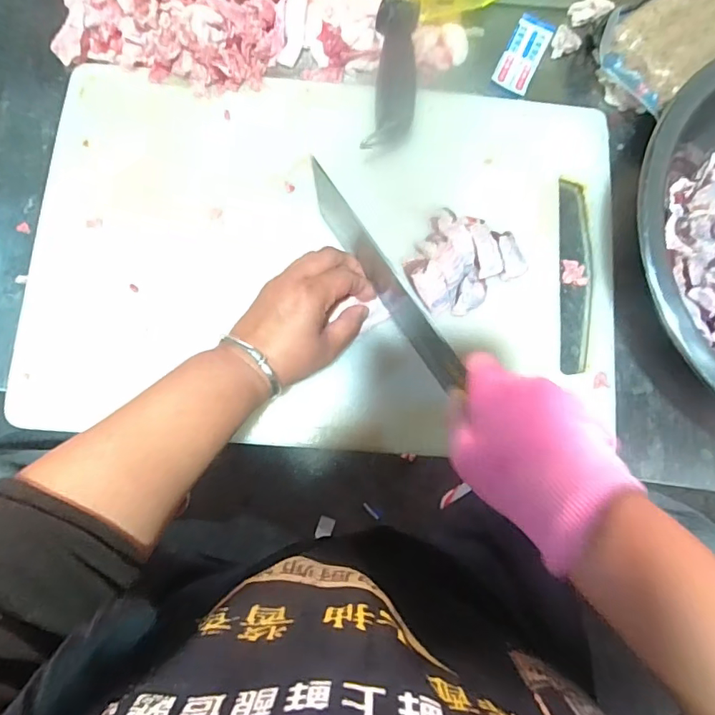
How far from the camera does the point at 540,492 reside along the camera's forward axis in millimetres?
247

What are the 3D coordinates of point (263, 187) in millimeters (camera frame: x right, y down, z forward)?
(-81, -145, 406)

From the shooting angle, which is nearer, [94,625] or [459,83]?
[94,625]

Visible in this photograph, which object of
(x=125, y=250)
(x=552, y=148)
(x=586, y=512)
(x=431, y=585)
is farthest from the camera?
(x=552, y=148)

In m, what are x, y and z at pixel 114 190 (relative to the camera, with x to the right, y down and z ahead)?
(-0.203, -0.139, 0.393)

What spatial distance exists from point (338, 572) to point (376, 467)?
52.5 cm

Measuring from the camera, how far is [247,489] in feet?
2.564

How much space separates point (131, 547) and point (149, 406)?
0.077 meters

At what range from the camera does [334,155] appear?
1.347ft

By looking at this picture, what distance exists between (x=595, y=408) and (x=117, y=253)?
0.406m

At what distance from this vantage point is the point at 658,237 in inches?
13.50

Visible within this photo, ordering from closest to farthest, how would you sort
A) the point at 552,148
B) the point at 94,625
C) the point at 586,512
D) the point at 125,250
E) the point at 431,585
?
the point at 94,625 → the point at 586,512 → the point at 431,585 → the point at 125,250 → the point at 552,148

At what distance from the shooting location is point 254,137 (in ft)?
1.343

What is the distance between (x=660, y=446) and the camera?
16.29 inches

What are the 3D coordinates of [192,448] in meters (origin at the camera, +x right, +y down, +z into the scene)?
(-0.095, 0.052, 0.275)

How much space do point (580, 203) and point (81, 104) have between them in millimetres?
446

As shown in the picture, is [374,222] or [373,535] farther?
[374,222]

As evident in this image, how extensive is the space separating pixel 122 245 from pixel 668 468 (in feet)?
1.595

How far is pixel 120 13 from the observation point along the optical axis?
0.396 m

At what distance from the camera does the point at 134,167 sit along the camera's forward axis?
1.312ft

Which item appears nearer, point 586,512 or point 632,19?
point 586,512

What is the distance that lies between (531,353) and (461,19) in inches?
12.51

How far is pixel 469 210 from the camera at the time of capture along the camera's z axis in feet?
1.364
